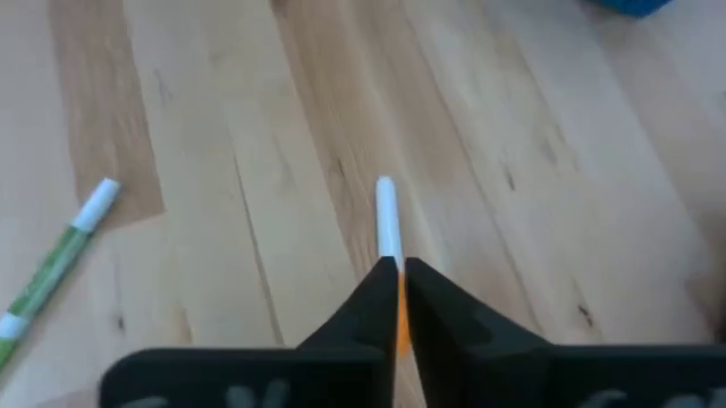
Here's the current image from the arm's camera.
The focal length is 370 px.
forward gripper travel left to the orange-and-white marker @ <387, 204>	0.08 metres
